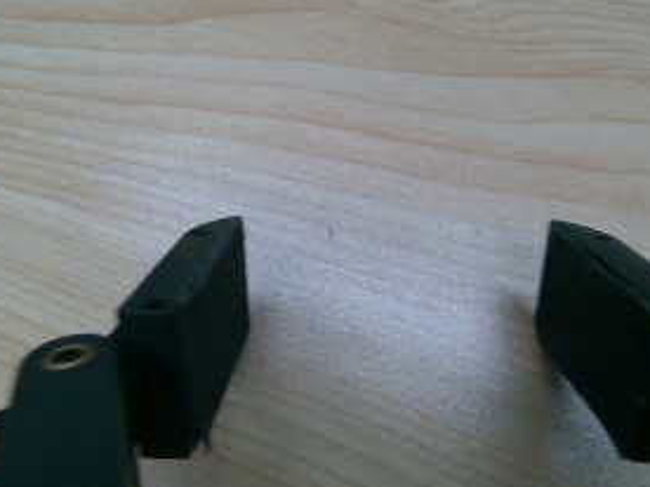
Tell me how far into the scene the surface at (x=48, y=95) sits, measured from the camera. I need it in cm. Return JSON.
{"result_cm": 14.0}
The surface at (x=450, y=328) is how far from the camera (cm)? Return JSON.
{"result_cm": 10.5}
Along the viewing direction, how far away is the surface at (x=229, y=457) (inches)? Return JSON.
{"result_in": 3.7}
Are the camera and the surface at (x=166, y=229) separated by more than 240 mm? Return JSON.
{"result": false}
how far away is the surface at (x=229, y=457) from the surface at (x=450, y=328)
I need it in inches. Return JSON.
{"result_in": 2.0}
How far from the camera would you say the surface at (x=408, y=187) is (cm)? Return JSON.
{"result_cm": 12.2}
